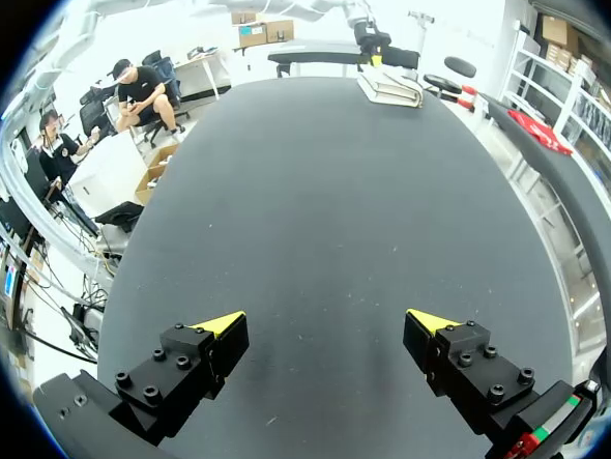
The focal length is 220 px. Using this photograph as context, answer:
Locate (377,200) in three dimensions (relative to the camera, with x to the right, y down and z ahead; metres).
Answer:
(0.094, -0.038, 0.274)

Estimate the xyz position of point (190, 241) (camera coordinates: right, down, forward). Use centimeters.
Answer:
(-14.6, 1.5, 25.0)

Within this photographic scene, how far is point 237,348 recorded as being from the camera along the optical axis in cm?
9.9

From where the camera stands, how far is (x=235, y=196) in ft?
0.95

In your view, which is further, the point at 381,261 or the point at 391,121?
the point at 391,121

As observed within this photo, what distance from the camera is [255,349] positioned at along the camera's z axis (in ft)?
0.58

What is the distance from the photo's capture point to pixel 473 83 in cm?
198.7

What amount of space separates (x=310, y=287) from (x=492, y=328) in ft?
0.72

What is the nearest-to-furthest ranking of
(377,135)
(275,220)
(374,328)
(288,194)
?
(374,328) < (275,220) < (288,194) < (377,135)

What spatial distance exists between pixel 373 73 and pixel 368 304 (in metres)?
0.60

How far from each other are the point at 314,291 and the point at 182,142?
425mm

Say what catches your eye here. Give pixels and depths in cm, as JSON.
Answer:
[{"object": "bag", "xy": [390, 87], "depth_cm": 44.0}]

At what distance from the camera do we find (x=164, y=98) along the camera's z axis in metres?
1.47

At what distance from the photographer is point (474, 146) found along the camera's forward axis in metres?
0.37

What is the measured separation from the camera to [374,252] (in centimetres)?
23.1

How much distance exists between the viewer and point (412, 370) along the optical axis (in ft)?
0.51

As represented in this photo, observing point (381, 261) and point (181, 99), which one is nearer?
point (381, 261)

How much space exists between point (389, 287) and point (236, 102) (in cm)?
58.0
